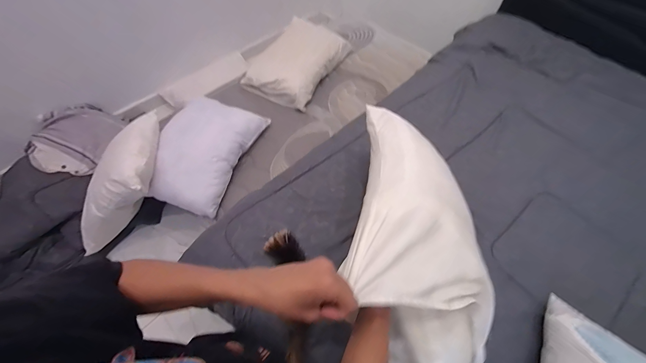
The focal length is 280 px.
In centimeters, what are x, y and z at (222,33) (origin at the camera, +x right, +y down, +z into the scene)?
(-66.8, -98.3, 185.7)

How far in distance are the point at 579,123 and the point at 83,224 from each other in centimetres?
211.1

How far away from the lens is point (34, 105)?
1378 millimetres

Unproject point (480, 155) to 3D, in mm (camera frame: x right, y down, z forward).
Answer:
(575, -97, 1021)

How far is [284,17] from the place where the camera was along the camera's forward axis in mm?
2000

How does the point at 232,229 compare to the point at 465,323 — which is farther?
the point at 232,229

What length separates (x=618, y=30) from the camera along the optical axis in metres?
1.217

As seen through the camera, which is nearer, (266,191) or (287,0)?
(266,191)

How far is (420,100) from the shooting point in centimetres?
115.0

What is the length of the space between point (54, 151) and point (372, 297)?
164.5 cm

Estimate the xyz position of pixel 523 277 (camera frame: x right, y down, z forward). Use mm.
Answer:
(562, 268, 782)

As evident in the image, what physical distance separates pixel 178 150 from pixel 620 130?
1835 millimetres

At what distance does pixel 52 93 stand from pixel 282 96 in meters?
1.095

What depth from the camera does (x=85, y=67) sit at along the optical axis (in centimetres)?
133.4

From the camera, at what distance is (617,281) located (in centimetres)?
80.0

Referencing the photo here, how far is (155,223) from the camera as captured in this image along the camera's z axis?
4.695 ft

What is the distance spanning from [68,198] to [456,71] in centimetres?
178.5

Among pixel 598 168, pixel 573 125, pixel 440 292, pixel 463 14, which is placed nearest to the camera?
pixel 440 292

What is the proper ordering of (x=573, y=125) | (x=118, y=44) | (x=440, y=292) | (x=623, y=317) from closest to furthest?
1. (x=440, y=292)
2. (x=623, y=317)
3. (x=573, y=125)
4. (x=118, y=44)

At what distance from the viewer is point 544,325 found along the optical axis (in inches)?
27.76

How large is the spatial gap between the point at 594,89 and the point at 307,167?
1.292 m

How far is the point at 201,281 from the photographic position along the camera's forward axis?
1.044ft

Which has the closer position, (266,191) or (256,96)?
(266,191)
